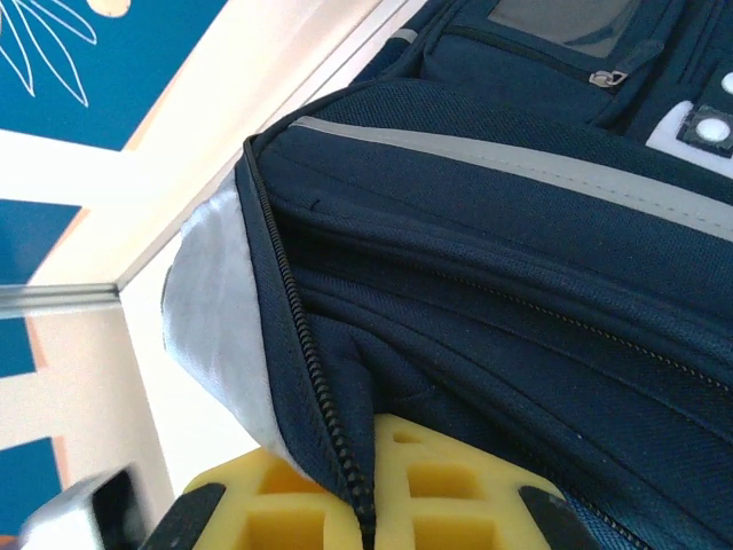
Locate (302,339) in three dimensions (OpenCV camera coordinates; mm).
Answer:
(-11, 11, 80)

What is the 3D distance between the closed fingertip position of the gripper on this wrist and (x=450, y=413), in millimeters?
18

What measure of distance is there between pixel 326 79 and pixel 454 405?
0.496 m

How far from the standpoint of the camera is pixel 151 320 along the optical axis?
0.761m

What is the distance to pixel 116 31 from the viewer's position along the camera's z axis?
40.6 centimetres

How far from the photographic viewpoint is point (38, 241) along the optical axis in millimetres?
648

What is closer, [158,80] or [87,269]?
[158,80]

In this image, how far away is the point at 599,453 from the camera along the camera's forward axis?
0.086 metres

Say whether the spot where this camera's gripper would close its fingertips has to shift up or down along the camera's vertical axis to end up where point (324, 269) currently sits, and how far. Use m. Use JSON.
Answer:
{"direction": "up", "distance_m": 0.035}

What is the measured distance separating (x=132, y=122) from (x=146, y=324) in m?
0.388

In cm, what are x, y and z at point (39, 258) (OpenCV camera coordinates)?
(-50.2, -2.6, 68.9)

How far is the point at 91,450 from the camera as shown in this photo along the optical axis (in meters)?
0.735

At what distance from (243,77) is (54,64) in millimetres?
182

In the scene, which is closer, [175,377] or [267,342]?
[267,342]

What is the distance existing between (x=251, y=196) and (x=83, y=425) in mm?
812

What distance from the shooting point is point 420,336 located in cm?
10.2

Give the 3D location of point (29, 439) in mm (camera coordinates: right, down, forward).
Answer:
(-515, 253, 685)

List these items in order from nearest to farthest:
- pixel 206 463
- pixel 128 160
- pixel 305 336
pixel 305 336
pixel 128 160
pixel 206 463

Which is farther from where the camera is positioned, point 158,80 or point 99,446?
point 99,446

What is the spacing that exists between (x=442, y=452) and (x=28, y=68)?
509 mm

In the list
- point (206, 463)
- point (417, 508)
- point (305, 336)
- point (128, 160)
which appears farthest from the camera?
point (206, 463)

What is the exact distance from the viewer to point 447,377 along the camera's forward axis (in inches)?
3.83

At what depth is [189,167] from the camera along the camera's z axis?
24.56 inches

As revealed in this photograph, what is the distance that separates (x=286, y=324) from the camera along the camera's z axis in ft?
0.273

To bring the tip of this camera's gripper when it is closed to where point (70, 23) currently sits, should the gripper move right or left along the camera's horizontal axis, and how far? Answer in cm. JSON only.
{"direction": "left", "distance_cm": 25.4}

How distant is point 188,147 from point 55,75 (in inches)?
7.00

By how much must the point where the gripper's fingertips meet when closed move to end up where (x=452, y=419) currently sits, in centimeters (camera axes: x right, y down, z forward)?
(1.8, -0.3, 0.3)
